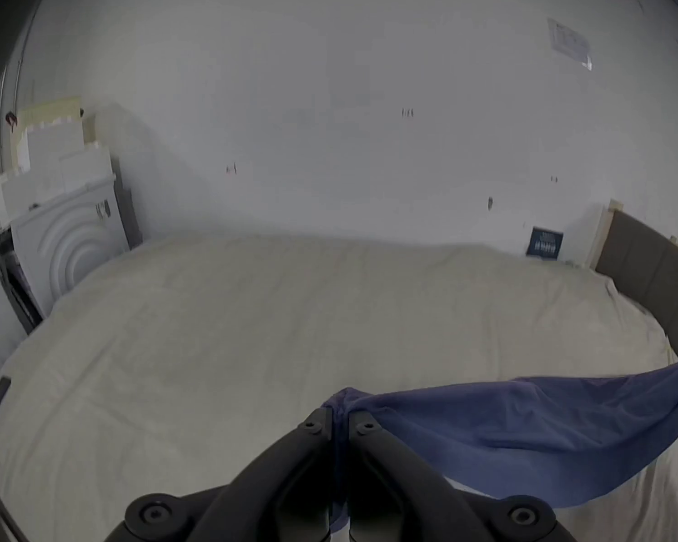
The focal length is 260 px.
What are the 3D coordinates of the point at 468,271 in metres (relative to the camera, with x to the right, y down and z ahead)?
(0.376, -0.005, 0.690)

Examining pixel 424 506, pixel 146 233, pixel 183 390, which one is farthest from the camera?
pixel 146 233

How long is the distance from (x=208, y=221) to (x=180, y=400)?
0.88m

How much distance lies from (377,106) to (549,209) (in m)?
0.77

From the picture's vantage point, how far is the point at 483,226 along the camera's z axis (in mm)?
879

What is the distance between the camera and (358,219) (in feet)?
3.09

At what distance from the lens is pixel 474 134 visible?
2.414ft

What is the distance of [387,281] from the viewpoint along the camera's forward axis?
2.079 ft

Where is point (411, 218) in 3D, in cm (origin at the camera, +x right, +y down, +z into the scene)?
(26.3, -19.5, 91.3)

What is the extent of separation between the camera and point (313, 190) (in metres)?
0.91

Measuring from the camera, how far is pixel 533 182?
76.4cm

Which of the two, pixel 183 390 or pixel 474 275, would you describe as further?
pixel 474 275

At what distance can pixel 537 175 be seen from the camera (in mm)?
747

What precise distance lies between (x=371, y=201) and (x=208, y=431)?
838 millimetres

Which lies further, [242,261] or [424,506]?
[242,261]

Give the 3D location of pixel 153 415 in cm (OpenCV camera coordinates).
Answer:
(-28.2, 20.8, 27.6)

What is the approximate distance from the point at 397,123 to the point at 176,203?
3.161 feet

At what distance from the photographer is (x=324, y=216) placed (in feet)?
3.12

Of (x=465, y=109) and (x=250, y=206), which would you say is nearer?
(x=465, y=109)

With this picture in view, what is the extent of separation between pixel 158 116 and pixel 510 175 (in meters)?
1.43

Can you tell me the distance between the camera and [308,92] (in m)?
0.75

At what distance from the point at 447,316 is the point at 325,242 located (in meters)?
0.49

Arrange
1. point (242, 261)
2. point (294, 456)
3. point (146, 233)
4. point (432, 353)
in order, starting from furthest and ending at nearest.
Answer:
point (146, 233)
point (242, 261)
point (432, 353)
point (294, 456)
